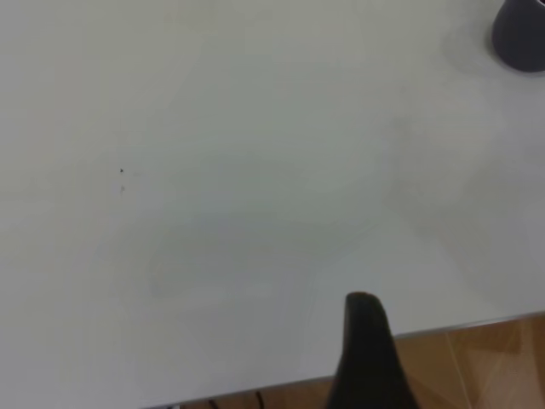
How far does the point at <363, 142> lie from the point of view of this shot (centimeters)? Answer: 55.9
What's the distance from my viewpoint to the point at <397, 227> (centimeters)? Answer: 51.7
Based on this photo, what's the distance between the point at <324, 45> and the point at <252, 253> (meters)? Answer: 0.273
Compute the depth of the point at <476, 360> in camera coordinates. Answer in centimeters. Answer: 143.0
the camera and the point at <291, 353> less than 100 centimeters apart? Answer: Yes
